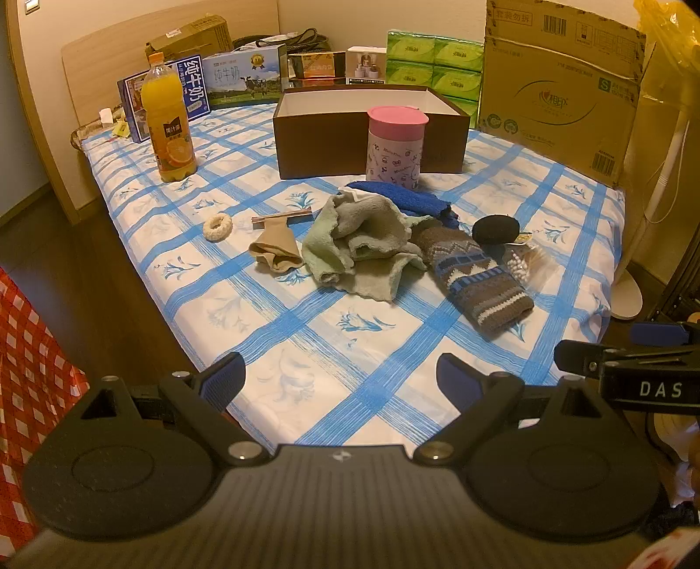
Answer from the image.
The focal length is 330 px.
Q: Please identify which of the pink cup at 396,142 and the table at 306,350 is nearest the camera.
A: The table is nearer.
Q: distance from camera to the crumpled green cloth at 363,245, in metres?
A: 0.345 metres.
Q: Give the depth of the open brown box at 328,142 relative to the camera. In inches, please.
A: About 20.1 inches.
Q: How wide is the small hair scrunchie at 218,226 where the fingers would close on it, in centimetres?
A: Looks like 4.7 centimetres.
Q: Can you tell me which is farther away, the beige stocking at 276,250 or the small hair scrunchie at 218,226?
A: Looks like the small hair scrunchie.
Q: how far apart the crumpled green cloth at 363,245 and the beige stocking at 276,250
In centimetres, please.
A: My estimate is 10.8 centimetres.
